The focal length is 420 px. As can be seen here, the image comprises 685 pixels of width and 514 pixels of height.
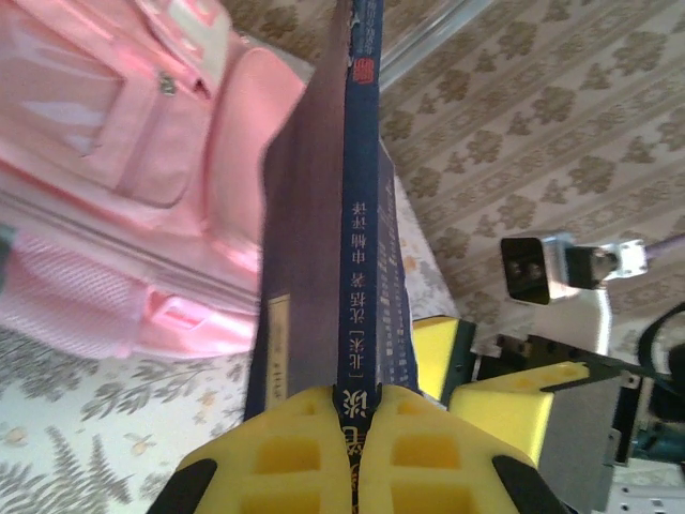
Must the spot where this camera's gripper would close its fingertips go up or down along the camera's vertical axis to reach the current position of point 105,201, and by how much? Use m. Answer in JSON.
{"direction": "up", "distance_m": 0.066}

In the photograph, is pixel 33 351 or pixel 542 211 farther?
pixel 542 211

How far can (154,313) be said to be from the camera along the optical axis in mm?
273

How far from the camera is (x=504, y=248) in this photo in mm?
263

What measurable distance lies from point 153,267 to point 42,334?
6.7 cm

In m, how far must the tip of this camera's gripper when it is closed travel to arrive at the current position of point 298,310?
0.04

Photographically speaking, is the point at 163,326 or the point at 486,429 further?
the point at 163,326

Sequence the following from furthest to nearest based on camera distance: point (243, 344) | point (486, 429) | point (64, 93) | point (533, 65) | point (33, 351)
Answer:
point (533, 65) > point (243, 344) > point (33, 351) > point (64, 93) > point (486, 429)

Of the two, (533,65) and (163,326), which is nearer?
(163,326)

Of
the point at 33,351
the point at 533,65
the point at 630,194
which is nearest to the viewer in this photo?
the point at 33,351

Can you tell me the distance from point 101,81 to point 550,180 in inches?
27.74

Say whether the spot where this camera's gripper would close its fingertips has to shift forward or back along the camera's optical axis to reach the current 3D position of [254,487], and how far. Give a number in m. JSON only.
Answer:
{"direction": "back", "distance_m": 0.035}

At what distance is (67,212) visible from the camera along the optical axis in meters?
0.22

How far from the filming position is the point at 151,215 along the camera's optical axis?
259mm

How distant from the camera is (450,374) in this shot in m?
0.29

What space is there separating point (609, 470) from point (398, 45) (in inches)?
33.81

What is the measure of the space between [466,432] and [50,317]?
0.24 m

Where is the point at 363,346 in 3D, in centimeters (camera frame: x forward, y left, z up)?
(8.1, -0.3, -1.7)

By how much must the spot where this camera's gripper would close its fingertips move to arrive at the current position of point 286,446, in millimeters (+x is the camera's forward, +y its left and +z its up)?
(-23, 12, 2)

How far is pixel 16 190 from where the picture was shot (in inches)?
8.19

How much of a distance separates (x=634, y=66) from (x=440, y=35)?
34.6cm

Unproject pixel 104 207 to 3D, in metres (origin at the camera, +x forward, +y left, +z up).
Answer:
(0.236, 0.138, 0.029)

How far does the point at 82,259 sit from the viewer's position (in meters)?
0.24

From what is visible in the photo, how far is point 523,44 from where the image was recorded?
2.449 ft

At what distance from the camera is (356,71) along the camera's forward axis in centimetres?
9.3

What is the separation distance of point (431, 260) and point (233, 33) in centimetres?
51.9

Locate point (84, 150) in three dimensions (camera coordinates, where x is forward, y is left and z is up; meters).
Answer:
(0.231, 0.147, 0.060)
